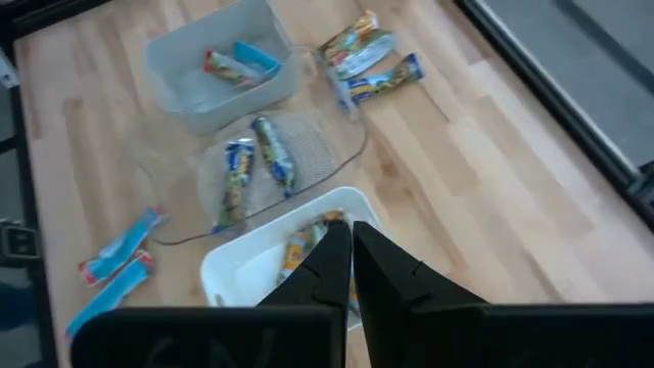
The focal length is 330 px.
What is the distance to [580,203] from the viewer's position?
1.366ft

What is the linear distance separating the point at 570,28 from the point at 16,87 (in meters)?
1.989

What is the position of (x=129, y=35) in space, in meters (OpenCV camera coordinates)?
(-0.350, -0.262, 0.591)

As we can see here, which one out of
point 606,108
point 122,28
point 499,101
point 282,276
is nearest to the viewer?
point 282,276

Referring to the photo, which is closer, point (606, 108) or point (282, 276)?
point (282, 276)

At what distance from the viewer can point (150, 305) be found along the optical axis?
423 mm

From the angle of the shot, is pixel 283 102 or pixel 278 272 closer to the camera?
pixel 278 272

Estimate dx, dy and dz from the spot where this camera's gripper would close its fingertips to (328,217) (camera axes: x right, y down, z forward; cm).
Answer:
(-0.6, 2.5, 30.1)

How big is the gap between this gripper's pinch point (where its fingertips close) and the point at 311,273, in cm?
4.1

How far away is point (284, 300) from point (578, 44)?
1938mm

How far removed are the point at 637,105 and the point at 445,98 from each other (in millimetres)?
1415

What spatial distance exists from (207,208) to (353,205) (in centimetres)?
20.2

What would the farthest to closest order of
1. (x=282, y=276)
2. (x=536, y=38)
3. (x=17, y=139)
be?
(x=536, y=38), (x=17, y=139), (x=282, y=276)

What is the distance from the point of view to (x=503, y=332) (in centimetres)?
3.6

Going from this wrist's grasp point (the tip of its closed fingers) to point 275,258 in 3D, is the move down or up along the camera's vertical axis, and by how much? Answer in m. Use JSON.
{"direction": "down", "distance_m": 0.078}

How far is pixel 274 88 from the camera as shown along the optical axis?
0.478 metres

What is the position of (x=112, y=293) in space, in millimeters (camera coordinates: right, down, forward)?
(-262, 139, 409)

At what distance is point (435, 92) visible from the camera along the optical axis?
1.618 ft

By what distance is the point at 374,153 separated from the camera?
0.468m

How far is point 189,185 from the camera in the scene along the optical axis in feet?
1.559

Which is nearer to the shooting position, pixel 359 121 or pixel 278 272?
pixel 278 272

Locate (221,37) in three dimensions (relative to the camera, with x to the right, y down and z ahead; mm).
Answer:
(-161, -225, 518)

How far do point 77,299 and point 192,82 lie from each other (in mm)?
348

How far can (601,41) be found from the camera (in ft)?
4.852

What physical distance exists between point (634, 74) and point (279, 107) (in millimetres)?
1689

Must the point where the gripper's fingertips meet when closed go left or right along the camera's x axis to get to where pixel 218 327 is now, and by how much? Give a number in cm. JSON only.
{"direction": "left", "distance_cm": 2.1}

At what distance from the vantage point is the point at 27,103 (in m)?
0.558
